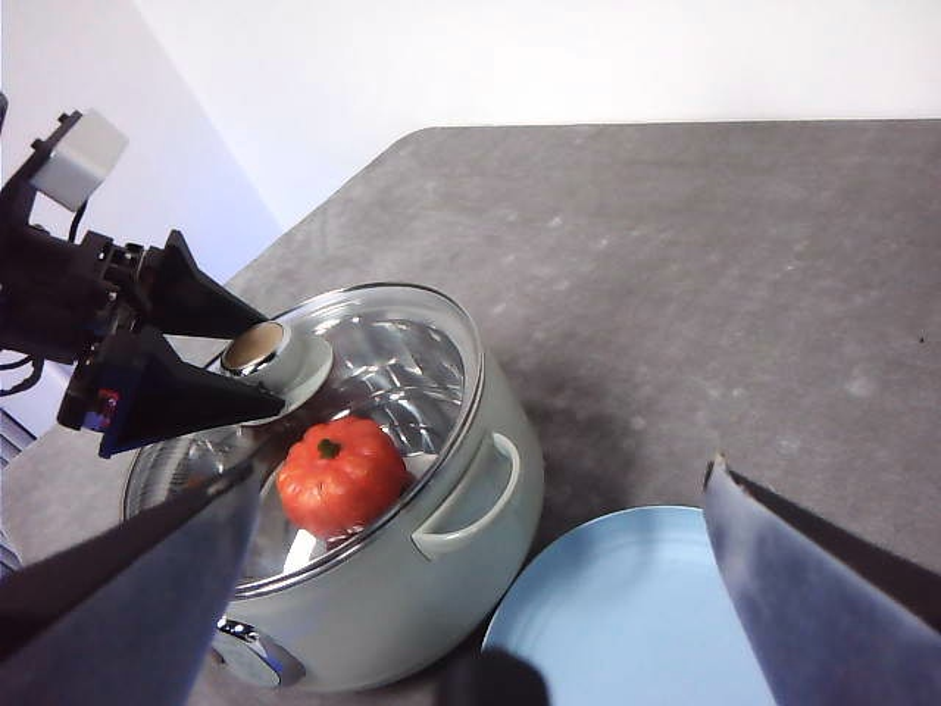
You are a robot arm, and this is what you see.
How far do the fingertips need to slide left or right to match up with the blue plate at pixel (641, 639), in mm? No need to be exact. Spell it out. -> Right by thirteen millimetres.
